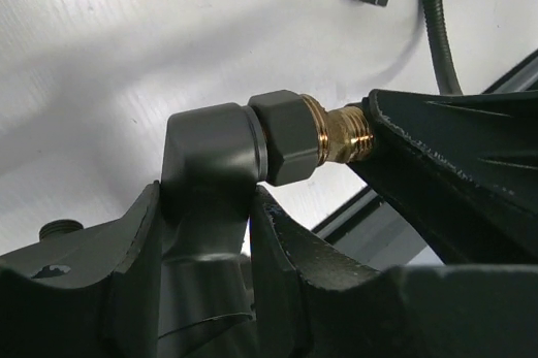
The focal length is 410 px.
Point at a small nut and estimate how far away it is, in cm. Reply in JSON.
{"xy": [282, 111], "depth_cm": 13.3}
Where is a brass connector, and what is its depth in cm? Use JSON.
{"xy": [344, 130], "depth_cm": 14.0}
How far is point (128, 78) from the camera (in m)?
0.220
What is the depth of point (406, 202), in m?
0.148
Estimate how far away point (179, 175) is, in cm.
12.7
